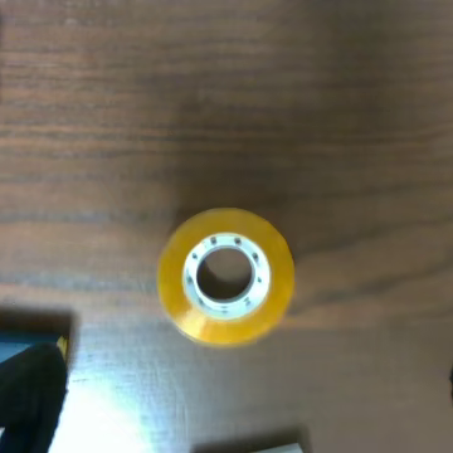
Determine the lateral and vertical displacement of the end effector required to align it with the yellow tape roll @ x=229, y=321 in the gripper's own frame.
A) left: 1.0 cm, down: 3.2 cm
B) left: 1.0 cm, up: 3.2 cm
A

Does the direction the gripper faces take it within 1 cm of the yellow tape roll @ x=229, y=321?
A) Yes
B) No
B

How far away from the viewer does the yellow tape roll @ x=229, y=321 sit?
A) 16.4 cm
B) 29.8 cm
A

